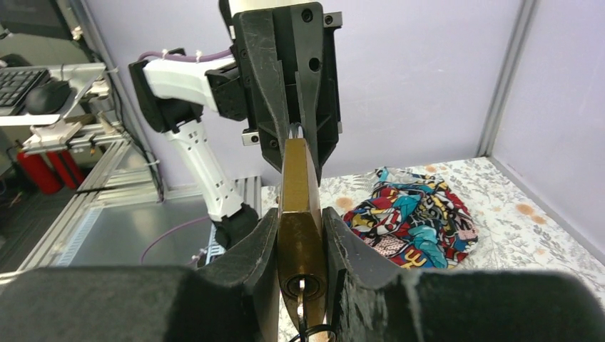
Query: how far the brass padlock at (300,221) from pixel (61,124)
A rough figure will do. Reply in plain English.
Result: The estimated distance from pixel (61,124) to the brass padlock at (300,221) is 157 centimetres.
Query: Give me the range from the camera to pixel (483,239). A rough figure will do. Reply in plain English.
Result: The estimated depth of pixel (483,239) from the camera is 70 centimetres.
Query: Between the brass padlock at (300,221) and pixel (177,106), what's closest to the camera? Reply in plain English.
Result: Comparing how far the brass padlock at (300,221) and pixel (177,106) are from the camera, the nearer is the brass padlock at (300,221).
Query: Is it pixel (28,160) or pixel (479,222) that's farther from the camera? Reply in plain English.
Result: Depth comparison of pixel (28,160) and pixel (479,222): the farther is pixel (28,160).
